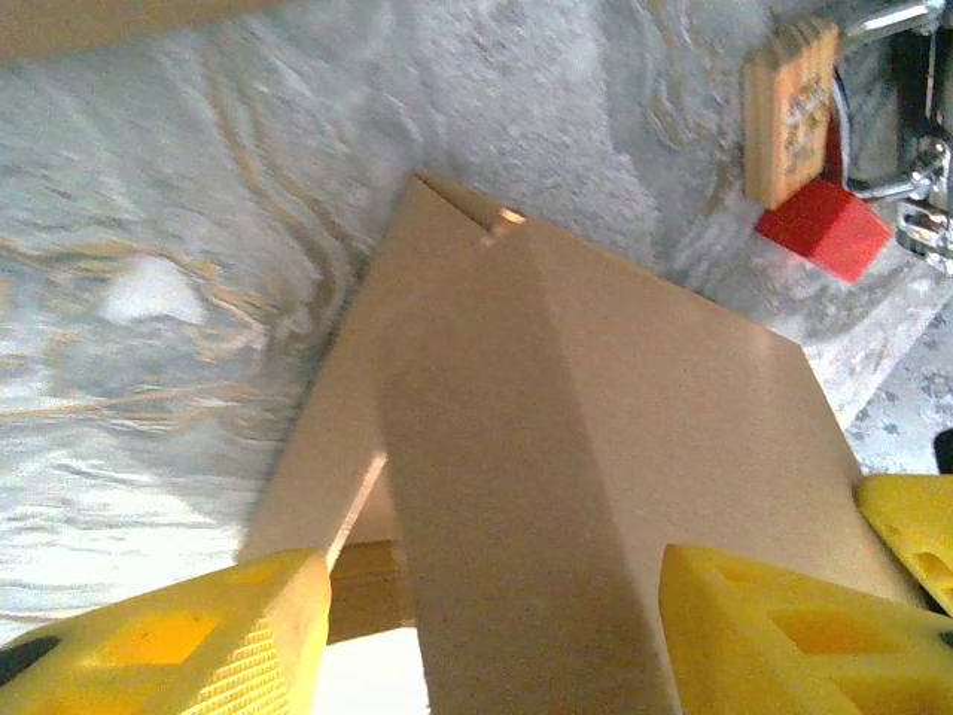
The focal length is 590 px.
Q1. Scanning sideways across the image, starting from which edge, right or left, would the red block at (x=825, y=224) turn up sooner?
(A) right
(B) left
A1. A

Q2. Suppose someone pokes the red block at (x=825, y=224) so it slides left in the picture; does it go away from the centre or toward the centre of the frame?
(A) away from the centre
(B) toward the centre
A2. B

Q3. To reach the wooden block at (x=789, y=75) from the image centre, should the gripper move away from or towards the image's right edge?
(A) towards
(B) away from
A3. A

